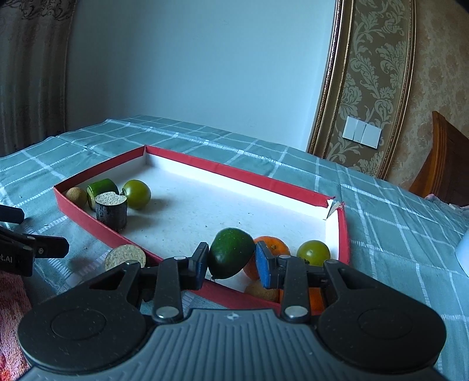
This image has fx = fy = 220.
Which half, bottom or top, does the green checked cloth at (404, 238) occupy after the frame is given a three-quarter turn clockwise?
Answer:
Top.
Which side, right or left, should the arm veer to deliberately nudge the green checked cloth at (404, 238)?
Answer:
Right.
